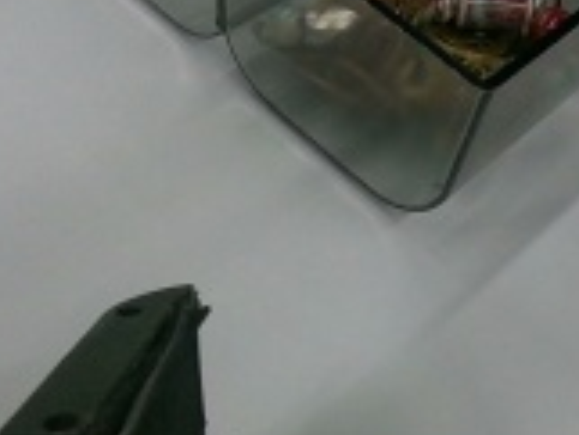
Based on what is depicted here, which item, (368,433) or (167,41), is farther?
(167,41)

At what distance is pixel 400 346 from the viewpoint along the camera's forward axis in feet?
0.466

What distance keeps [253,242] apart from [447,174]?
40 mm

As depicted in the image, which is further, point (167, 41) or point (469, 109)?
point (167, 41)

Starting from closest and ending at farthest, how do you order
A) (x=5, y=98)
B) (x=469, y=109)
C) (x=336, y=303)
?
(x=469, y=109) → (x=336, y=303) → (x=5, y=98)

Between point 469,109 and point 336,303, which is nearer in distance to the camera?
point 469,109

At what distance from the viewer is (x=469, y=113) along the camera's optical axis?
0.122 meters

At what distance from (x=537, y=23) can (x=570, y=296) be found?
0.184 ft

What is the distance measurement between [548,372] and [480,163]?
42 millimetres

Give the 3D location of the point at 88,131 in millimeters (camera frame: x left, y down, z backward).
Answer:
(40, -17, -165)

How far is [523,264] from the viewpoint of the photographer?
0.155 meters

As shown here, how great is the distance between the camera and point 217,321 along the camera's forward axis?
0.143 meters

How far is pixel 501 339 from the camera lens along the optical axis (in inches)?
5.69

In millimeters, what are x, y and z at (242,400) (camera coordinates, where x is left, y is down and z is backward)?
(8, 32, -134)

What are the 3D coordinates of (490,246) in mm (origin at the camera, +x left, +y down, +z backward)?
(-41, 6, -156)

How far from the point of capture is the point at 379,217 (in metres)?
0.159

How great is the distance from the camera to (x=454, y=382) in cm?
13.9

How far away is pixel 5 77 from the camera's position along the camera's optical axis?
17.2 cm

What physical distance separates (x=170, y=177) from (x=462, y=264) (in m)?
0.061

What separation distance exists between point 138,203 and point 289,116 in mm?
36

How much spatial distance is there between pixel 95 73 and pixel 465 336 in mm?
96

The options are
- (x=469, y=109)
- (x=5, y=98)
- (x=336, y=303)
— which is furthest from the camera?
(x=5, y=98)

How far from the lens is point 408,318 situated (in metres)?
0.146
